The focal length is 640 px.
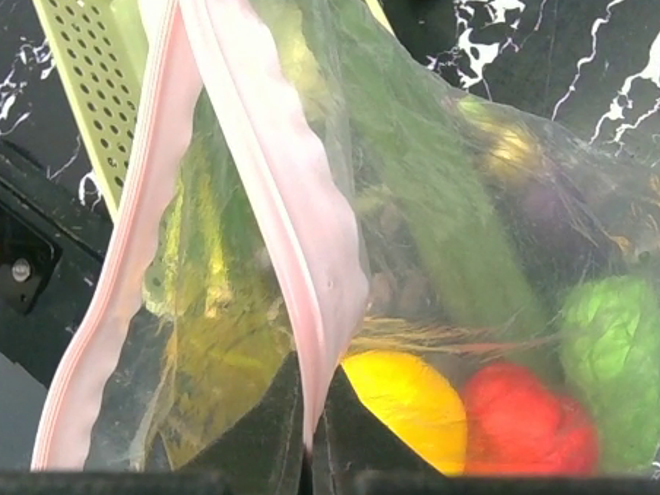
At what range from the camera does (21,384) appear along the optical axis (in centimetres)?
53.9

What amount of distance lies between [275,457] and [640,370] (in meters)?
0.322

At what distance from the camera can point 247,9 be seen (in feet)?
0.372

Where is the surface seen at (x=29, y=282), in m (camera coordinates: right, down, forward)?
(-0.258, 0.030, 0.537)

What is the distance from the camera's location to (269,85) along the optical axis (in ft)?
0.363

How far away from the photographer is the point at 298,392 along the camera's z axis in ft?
0.365

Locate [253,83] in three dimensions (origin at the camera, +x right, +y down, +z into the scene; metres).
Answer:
(-0.013, -0.027, 0.108)

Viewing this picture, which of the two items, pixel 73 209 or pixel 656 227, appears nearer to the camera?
pixel 656 227

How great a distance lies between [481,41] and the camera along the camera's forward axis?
41.1cm

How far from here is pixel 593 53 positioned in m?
0.386

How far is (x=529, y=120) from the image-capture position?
0.393m

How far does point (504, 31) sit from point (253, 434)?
375mm

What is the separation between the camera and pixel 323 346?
0.100 m

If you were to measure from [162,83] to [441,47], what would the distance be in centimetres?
33.7

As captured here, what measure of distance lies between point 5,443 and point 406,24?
0.479 metres

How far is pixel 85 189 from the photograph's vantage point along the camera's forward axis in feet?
1.735

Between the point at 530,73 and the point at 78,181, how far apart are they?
0.366 m

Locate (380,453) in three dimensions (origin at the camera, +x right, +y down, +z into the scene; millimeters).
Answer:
(7, 28, 86)

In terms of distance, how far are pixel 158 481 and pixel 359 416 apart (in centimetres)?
6.9
